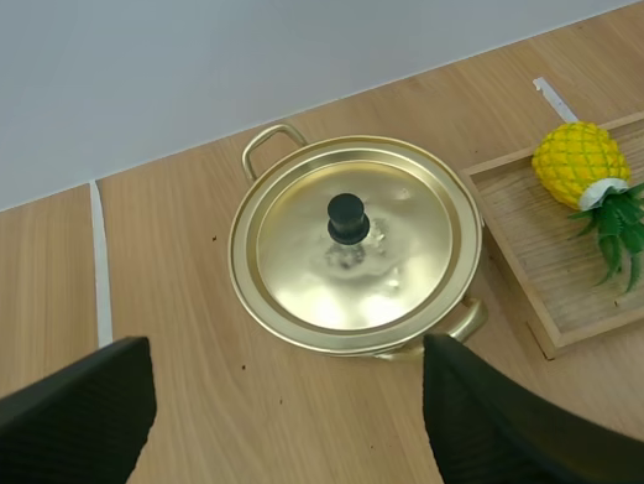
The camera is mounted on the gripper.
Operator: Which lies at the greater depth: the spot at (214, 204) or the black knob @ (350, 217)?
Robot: The spot at (214, 204)
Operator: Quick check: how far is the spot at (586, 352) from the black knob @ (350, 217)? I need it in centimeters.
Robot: About 19.4 cm
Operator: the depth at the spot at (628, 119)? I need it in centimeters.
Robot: About 39.3 cm
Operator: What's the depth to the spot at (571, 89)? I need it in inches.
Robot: About 17.7 in
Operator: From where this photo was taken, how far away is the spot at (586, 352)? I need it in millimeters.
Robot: About 330 mm
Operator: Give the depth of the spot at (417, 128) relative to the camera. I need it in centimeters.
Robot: About 45.8 cm
